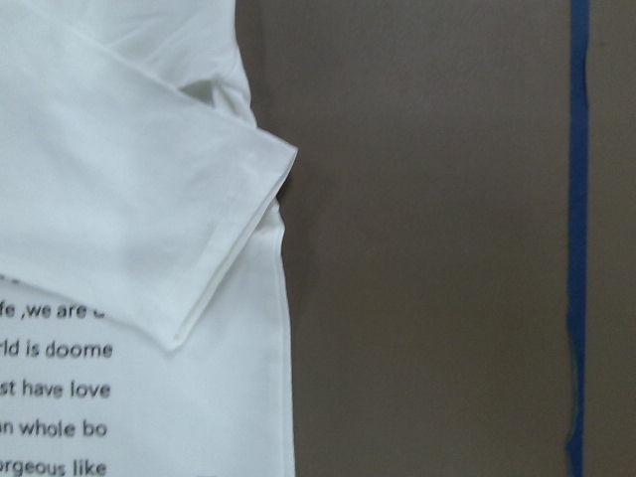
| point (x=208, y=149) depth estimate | 25 cm |
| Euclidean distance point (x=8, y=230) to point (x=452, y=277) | 25 cm |
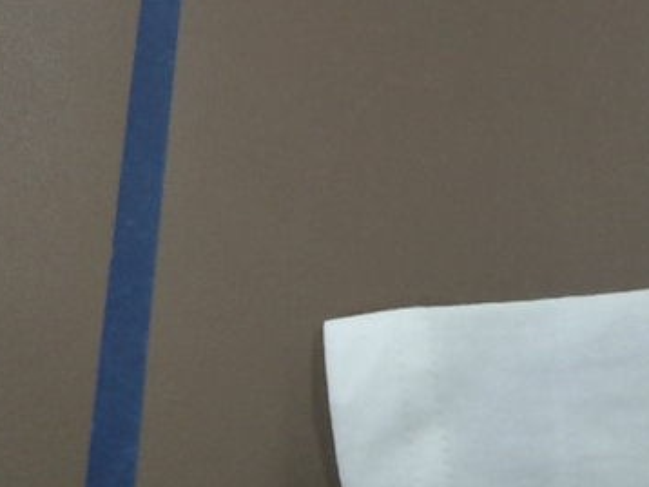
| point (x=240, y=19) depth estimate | 20 cm |
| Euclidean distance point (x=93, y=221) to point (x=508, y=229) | 9 cm |
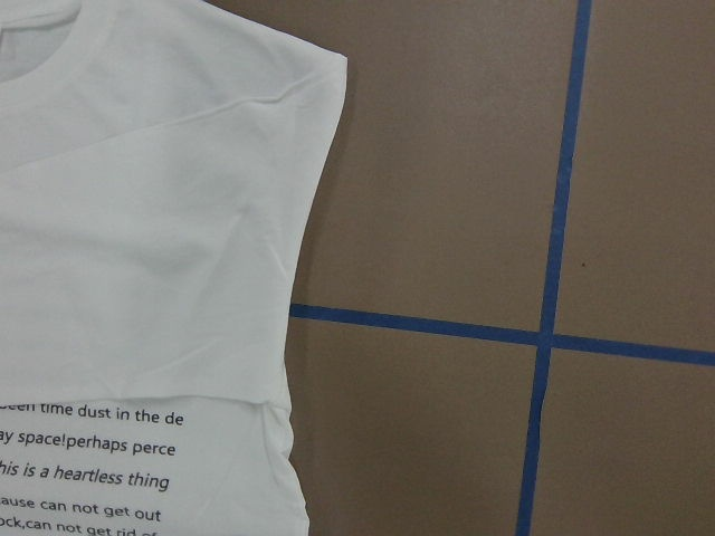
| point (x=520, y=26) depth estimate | 38 cm |
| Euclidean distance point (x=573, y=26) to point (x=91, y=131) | 36 cm |
